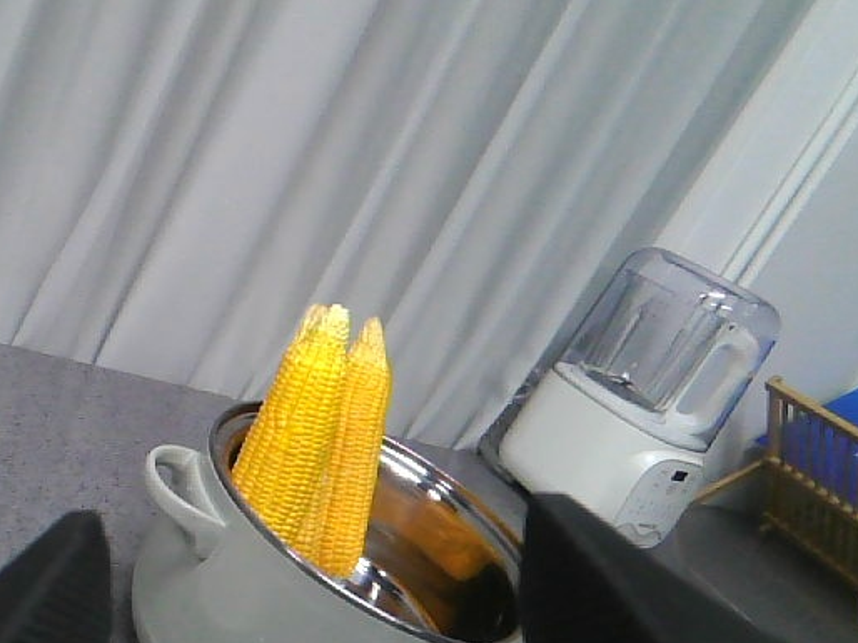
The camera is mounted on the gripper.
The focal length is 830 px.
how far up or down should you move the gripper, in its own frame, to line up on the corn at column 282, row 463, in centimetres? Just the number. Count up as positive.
-16.1
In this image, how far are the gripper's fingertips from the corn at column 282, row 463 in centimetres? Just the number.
35.2
